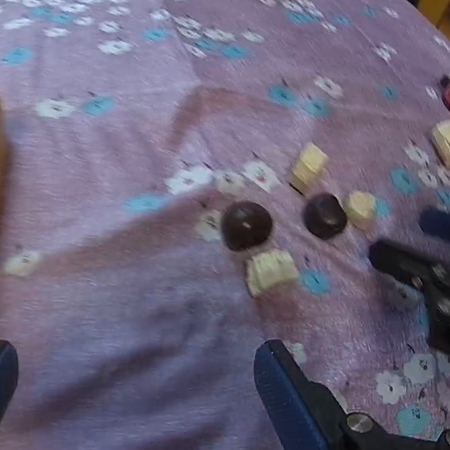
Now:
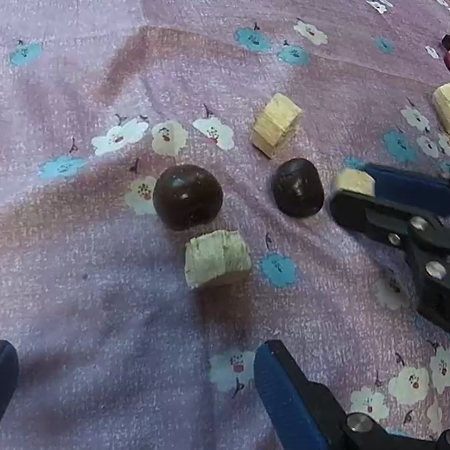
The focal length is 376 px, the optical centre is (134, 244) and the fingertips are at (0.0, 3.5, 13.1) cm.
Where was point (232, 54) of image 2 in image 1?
[268, 109]
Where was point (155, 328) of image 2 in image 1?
[226, 327]
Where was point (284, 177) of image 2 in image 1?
[315, 209]
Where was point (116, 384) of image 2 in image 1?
[200, 370]
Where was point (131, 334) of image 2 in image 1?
[209, 332]
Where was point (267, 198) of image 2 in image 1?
[303, 226]
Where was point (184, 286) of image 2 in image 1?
[247, 294]
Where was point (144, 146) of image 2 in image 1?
[211, 187]
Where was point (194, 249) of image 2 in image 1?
[256, 264]
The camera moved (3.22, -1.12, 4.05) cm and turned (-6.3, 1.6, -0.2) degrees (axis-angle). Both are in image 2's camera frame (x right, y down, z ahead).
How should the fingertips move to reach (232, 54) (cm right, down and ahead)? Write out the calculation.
Same point in image 1: (268, 109)
Lens distortion: too large to triangulate
Estimated depth ≈ 20.0 cm
Right of the camera ≈ 5.9 cm
Down from the camera ≈ -11.4 cm
From the fingertips = (right, down, depth) − fingertips = (5.9, -11.4, 20.0) − (0.0, 3.5, 13.1) = (5.9, -14.9, 6.9) cm
Between the fingers? no
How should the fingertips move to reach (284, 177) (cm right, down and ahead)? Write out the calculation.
Same point in image 1: (315, 209)
Lens distortion: too large to triangulate
Estimated depth ≈ 15.0 cm
Right of the camera ≈ 6.4 cm
Down from the camera ≈ -2.9 cm
From the fingertips = (right, down, depth) − fingertips = (6.4, -2.9, 15.0) − (0.0, 3.5, 13.1) = (6.4, -6.4, 1.9) cm
Between the fingers? no
